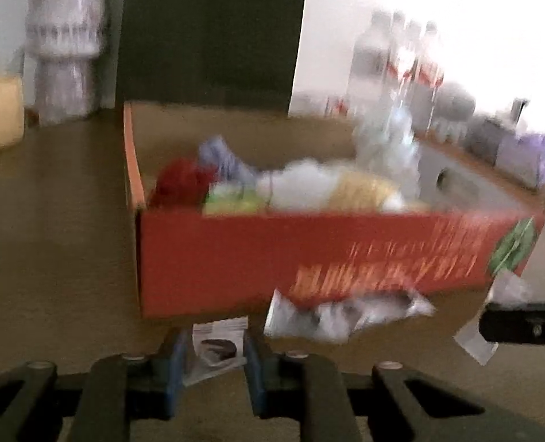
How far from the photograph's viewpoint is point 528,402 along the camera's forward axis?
0.218m

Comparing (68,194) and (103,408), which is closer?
(103,408)

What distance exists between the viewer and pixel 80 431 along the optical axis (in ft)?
0.204

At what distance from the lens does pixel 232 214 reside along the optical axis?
0.213m

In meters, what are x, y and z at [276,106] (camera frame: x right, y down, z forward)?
(0.008, -0.171, 0.624)

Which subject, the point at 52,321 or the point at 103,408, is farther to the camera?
the point at 52,321

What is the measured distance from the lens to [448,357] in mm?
249

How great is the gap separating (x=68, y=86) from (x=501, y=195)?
576 mm

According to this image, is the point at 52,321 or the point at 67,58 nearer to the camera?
the point at 52,321

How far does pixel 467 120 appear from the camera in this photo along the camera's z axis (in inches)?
29.98

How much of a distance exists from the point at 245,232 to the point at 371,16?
64.0 cm

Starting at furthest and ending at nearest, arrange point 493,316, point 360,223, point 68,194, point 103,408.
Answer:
point 68,194, point 360,223, point 493,316, point 103,408

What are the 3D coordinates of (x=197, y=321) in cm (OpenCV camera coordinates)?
(-4.3, 5.9, 24.3)

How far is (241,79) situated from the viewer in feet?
1.956

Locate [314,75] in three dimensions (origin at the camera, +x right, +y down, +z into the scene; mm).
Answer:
(79, -260, 735)

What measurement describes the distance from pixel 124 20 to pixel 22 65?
0.547 ft

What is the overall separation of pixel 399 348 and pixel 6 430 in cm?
23.3

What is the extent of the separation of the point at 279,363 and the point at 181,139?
0.347m

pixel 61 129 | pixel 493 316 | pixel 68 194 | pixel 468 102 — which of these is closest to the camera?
pixel 493 316

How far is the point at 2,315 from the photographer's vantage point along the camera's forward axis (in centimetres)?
21.1

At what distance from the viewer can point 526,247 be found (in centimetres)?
32.5

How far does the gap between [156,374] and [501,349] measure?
259 mm

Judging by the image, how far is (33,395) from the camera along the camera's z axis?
72mm
